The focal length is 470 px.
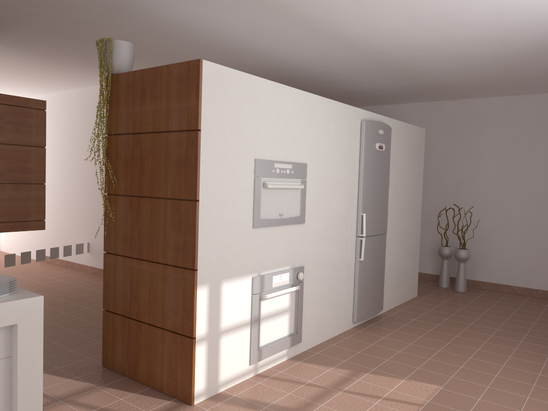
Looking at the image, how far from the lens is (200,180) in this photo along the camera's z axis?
2.72 meters

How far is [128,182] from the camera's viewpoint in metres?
3.08

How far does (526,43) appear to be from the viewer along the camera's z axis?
382 cm

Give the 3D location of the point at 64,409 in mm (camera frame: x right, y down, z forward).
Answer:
(-1184, 1151, 2682)

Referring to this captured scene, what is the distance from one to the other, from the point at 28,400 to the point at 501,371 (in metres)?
3.08

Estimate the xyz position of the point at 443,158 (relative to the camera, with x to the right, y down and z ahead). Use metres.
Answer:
(2.33, -0.65, 6.51)

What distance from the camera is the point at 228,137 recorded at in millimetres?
2887

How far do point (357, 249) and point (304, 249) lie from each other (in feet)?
2.81

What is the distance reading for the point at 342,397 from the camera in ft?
9.64

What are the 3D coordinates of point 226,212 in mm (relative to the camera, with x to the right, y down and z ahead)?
(-294, 44, 2909)

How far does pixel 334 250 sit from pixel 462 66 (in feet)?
7.37

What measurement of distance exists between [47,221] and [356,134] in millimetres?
5049

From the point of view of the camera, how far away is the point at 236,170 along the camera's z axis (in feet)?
9.72

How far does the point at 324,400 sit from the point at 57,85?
17.7 feet

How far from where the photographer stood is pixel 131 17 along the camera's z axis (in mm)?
3513

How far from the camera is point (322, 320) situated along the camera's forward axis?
3.93m

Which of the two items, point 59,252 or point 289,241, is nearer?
point 289,241

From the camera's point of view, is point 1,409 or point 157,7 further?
point 157,7

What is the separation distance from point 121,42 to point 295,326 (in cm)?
235

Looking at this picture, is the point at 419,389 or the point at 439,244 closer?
the point at 419,389

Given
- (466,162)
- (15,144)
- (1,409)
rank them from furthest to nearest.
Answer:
(466,162) → (15,144) → (1,409)

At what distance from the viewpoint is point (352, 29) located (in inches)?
142

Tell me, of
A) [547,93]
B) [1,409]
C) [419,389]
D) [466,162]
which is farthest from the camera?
[466,162]
